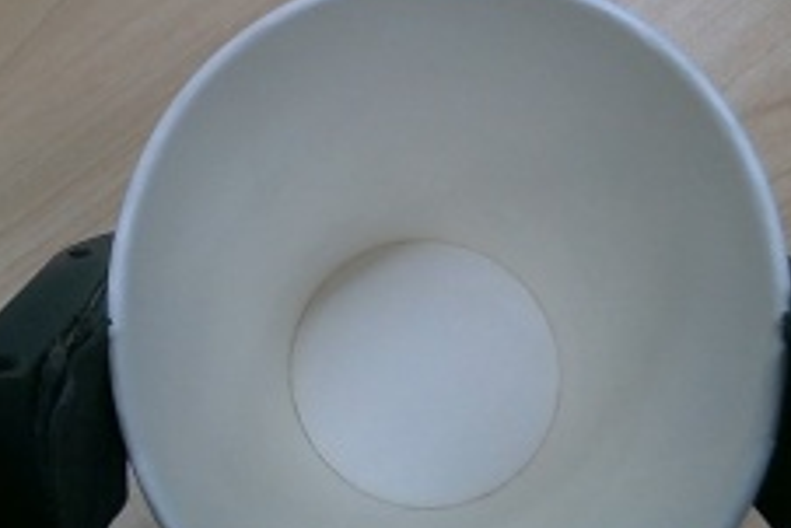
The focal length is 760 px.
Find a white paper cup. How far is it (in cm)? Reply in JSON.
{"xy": [432, 358], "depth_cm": 14.7}
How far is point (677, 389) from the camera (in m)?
0.093
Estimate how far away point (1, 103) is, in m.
0.175
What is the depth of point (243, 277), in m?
0.111
